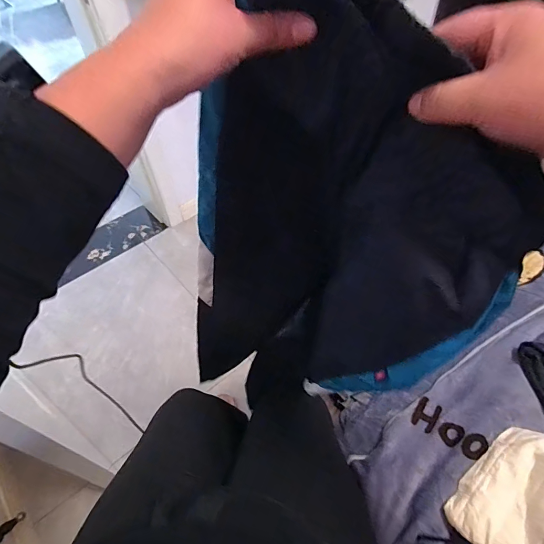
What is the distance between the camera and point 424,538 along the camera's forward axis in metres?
0.513

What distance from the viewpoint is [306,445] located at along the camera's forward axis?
61.2 centimetres

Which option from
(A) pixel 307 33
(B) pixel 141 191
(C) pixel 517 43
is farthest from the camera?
(B) pixel 141 191

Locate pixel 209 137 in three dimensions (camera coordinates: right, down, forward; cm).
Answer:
(-6.6, -14.1, 40.4)

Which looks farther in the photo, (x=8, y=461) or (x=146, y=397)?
(x=146, y=397)

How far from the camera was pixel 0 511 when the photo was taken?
0.950 meters

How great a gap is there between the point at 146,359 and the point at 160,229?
0.650 metres

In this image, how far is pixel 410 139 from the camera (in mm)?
270

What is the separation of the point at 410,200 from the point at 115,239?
1647 millimetres

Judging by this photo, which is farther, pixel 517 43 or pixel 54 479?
pixel 54 479

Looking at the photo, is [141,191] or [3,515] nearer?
[3,515]

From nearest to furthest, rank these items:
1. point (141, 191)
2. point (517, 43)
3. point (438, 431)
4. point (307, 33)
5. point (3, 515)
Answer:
point (517, 43), point (307, 33), point (438, 431), point (3, 515), point (141, 191)

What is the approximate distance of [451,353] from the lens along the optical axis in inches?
11.04

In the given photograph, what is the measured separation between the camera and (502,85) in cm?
20.4

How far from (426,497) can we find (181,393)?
458mm

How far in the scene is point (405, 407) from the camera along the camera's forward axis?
0.666 meters

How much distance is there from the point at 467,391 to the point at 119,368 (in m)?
1.100

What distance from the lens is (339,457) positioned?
60.2cm

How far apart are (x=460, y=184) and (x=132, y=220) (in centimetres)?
171.6

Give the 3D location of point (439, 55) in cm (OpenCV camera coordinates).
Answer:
(9.8, -12.5, 22.5)

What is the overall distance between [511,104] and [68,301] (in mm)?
1586

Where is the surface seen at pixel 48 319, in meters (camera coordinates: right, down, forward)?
(-0.849, 0.183, 1.398)

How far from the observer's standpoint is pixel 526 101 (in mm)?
199
